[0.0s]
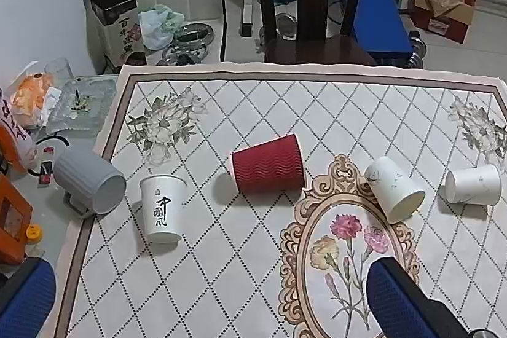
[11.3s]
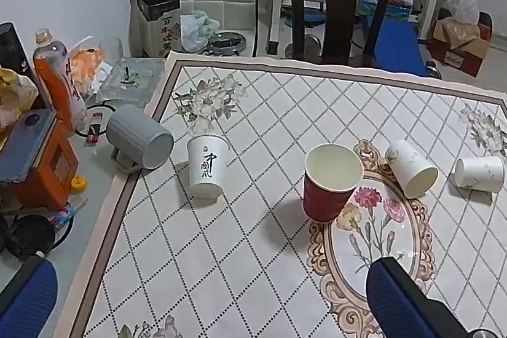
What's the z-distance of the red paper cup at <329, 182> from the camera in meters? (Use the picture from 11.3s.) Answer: Somewhere near 0.509 meters.
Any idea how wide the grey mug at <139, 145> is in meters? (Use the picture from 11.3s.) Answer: 0.124 meters or so.
